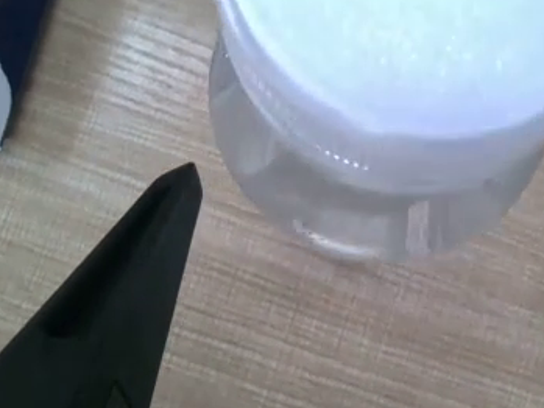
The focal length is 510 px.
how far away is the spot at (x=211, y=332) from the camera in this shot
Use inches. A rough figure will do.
9 in or so.
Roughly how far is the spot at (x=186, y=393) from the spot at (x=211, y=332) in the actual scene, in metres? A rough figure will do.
About 0.03 m.
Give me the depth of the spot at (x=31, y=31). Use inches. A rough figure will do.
Approximately 9 in.
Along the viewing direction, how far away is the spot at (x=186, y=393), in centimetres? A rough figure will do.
23 cm or so.
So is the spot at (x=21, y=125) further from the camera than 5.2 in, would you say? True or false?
True
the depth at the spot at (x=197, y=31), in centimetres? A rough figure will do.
The camera is 25 cm from the spot at (x=197, y=31).
